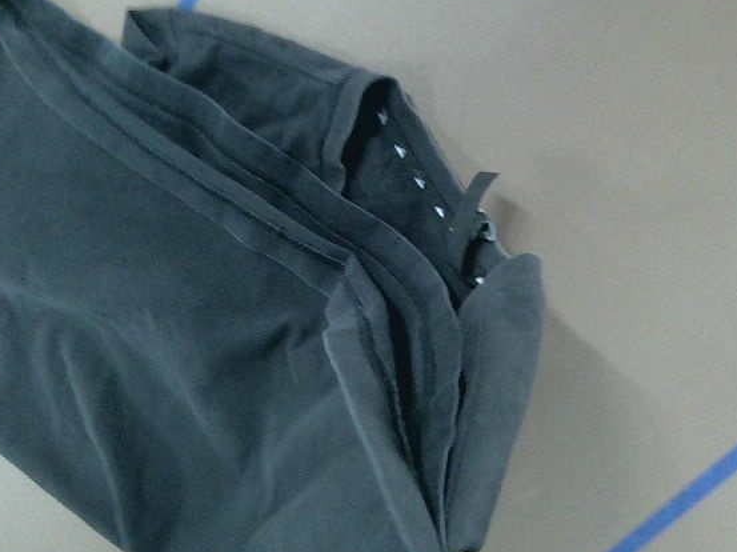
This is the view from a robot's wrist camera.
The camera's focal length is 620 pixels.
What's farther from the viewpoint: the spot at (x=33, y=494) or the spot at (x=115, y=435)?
the spot at (x=33, y=494)

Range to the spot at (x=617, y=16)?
about 29.8 centimetres

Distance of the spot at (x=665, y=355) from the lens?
about 31.4 centimetres

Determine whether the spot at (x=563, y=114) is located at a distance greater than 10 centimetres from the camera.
yes

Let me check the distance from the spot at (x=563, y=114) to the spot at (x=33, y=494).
about 44.3 centimetres

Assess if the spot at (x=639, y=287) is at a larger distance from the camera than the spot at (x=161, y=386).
no

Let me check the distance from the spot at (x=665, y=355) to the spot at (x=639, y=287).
about 3.8 centimetres

